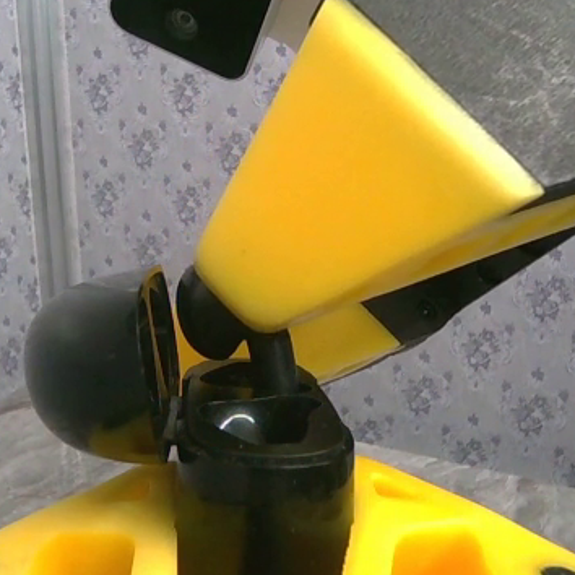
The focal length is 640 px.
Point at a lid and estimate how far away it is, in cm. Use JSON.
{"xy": [90, 367], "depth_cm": 6.7}
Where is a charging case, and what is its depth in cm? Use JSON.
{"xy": [260, 522], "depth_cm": 6.3}
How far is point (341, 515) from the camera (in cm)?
6.6
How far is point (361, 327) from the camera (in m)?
0.162
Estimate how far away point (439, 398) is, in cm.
70.6
